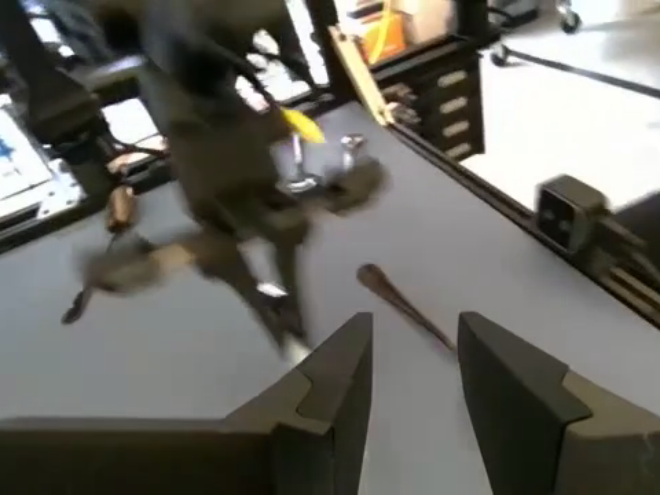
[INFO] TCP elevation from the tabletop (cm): 18
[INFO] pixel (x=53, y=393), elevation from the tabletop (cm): 0
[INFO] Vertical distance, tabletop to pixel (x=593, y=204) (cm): 5
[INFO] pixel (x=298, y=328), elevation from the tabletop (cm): 7
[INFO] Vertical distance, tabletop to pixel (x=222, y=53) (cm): 21
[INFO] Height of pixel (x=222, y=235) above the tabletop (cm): 13
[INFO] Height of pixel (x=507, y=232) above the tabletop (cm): 0
